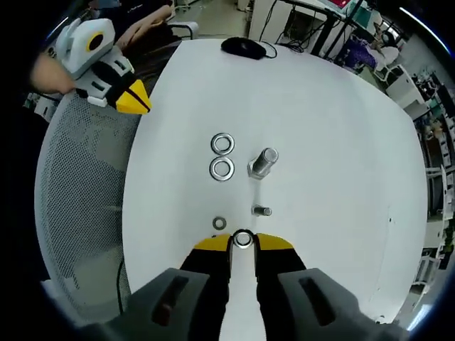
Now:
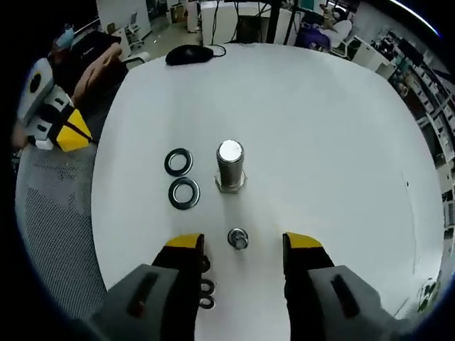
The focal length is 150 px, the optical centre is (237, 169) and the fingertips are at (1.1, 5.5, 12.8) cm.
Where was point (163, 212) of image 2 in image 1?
[202, 179]
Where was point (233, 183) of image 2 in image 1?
[260, 173]
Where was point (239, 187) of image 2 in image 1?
[263, 176]
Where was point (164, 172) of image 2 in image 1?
[209, 148]
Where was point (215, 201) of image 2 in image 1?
[244, 181]
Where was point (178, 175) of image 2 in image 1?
[219, 154]
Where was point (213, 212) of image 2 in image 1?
[240, 188]
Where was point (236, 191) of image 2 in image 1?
[260, 178]
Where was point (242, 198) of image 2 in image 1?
[262, 184]
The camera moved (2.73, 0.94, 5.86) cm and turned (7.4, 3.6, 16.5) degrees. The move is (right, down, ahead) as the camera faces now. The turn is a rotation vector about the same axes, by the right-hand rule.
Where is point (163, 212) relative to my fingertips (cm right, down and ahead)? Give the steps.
Match in image 1: (202, 179)
Lens distortion: too large to triangulate
Depth ≈ 14.6 cm
Right of the camera ≈ -8.2 cm
Down from the camera ≈ 4.8 cm
Offset = (right, down, depth) - fingertips = (-8.2, 4.8, 14.6) - (1.1, 5.5, 12.8) = (-9.3, -0.7, 1.8) cm
Between the fingers? no
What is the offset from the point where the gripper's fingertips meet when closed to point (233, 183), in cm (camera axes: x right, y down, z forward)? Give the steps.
Match in image 1: (260, 173)
Lens distortion: small
With the camera's turn undone = (260, 173) rotated by (-7.4, -3.6, -16.5) degrees = (254, 187)
Shift in x = 254 - 233 = 21 px
Pixels from centre = 254 - 237 = 17 px
Depth = (focal length · move right - pixels from centre · move ahead) / shift = (150 · 2.73 - 17 · 5.86) / 21 = (409.5 - 99.62) / 21 = 309.88 / 21 = 14.8 cm
Right of the camera = (x - centre x) · depth / focal length = (233 - 237) · 14.8 / 150 = -0.4 cm
Down from the camera = (y - centre y) · depth / focal length = (183 - 169) · 14.8 / 150 = 1.4 cm
Offset = (right, down, depth) - fingertips = (-0.4, 1.4, 14.8) - (1.1, 5.5, 12.8) = (-1.5, -4.1, 2.0) cm
Between the fingers? no
